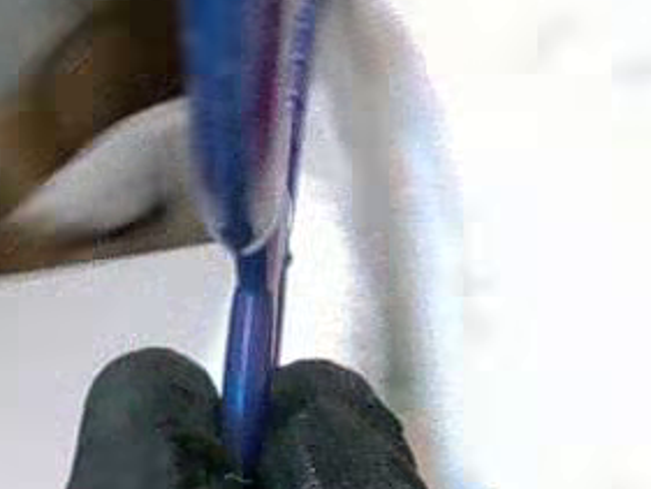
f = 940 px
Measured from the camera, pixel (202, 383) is 8.5 centimetres away.
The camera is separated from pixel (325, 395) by 8.3 centimetres.
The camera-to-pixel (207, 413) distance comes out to 8.1 centimetres.
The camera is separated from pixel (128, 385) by 8.0 centimetres.
